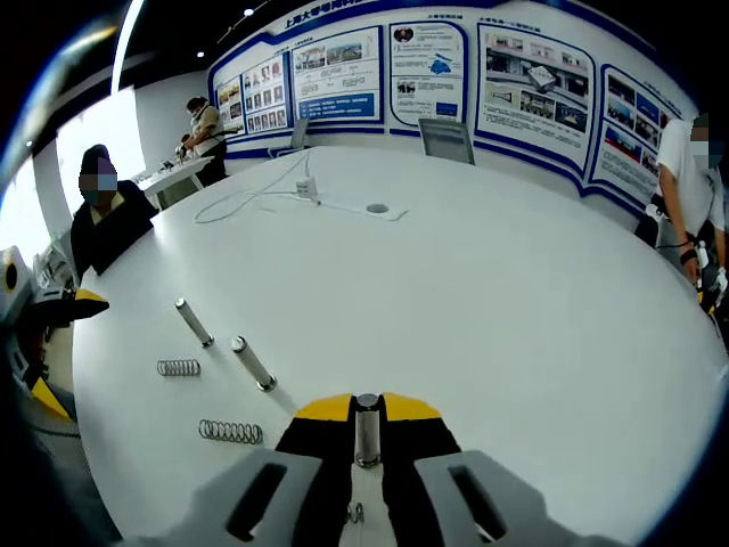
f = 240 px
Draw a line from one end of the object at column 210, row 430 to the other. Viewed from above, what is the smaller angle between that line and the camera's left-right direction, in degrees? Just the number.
8
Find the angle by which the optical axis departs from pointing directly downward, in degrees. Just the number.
51
